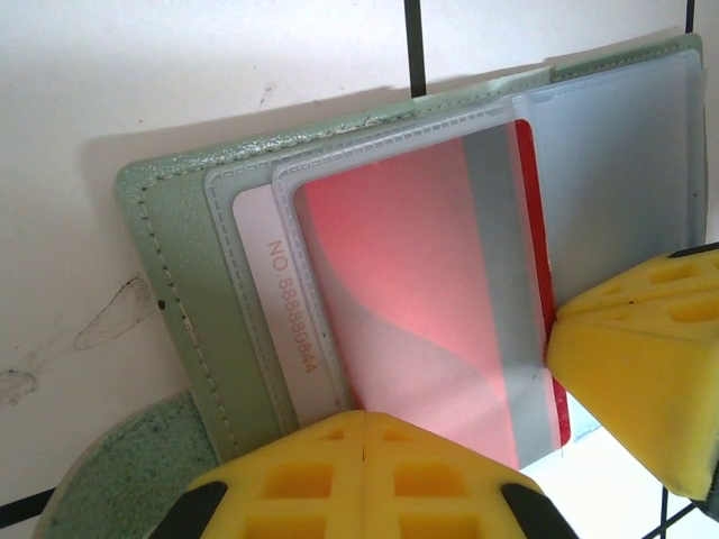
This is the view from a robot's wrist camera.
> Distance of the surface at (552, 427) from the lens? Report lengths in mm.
Approximately 124 millimetres.
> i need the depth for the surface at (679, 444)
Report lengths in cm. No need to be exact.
Approximately 8 centimetres.
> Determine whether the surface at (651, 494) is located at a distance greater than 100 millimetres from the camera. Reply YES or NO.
YES.
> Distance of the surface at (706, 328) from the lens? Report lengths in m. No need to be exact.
Approximately 0.08 metres.
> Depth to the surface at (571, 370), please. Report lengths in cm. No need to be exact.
Approximately 11 centimetres.
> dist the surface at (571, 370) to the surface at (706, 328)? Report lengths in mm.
Approximately 31 millimetres.
